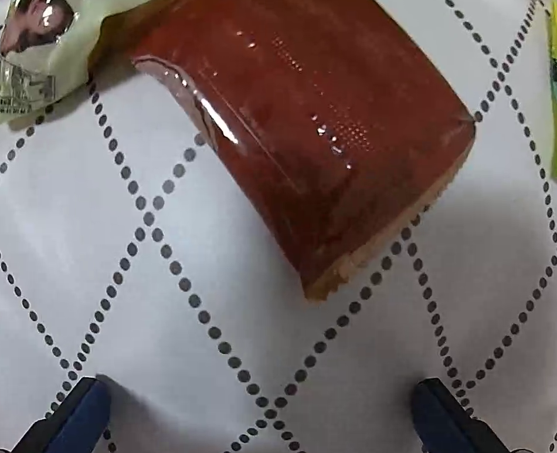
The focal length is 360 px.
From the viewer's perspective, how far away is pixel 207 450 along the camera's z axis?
96mm

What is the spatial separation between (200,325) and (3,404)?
8.6 cm

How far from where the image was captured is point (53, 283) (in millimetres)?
98

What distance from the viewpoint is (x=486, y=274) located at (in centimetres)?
10.3

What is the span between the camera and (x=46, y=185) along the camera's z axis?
100 mm

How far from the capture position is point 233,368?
0.324 feet

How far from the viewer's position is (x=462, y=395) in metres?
0.101

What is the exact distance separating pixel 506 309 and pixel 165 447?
0.121 m

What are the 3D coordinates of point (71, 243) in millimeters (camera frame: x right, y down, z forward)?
(-63, 4, 99)

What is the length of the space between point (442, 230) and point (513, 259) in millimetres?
30

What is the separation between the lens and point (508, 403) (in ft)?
0.324

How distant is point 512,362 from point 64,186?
160 millimetres

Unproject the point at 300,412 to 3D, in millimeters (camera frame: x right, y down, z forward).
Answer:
(7, 55, 98)

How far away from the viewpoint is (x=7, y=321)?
97mm

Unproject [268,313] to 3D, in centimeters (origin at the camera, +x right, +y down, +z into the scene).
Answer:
(-0.3, 2.4, 10.0)

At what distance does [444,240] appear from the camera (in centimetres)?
10.4

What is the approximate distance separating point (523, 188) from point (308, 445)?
0.111 meters

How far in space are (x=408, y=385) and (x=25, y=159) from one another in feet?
0.478
